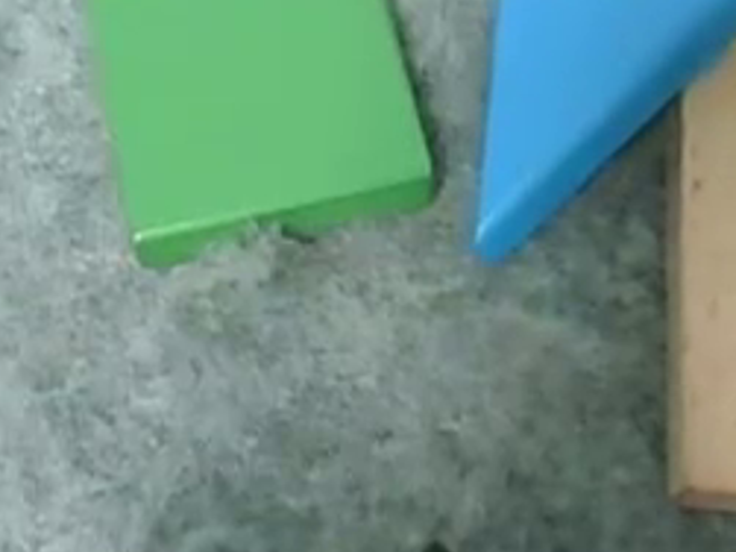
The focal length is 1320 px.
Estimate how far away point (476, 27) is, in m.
0.163
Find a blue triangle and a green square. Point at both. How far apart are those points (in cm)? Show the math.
Blue triangle: pixel (605, 36), depth ≈ 14.7 cm
Green square: pixel (259, 101), depth ≈ 15.4 cm
Gap in the image plane ≈ 3.9 cm
Depth gap = 15.4 - 14.7 = 0.7 cm
Distance = √(gap in the image plane² + depth gap²) = √(3.9² + 0.7²) = 4.0 cm
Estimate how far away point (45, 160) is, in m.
0.166
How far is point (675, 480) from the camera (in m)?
0.147
